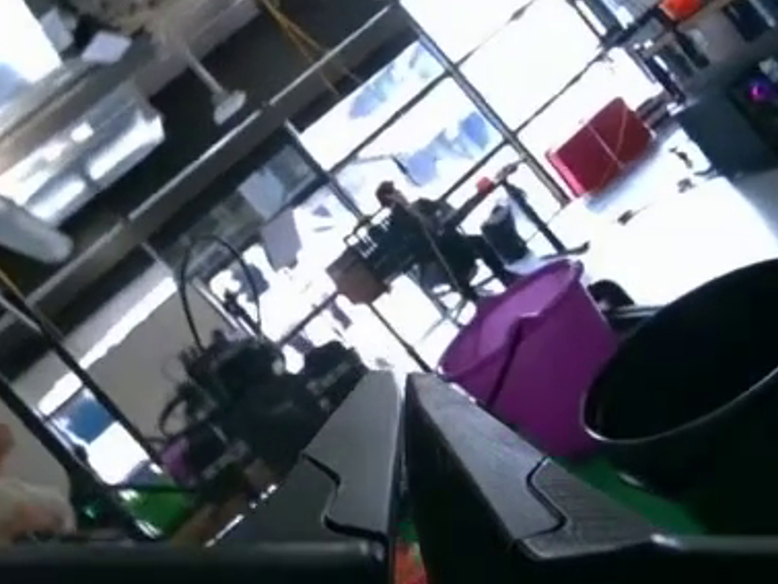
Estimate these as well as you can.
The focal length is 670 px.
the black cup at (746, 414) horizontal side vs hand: right
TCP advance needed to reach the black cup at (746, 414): 6.1 inches
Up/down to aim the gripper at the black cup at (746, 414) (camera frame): down
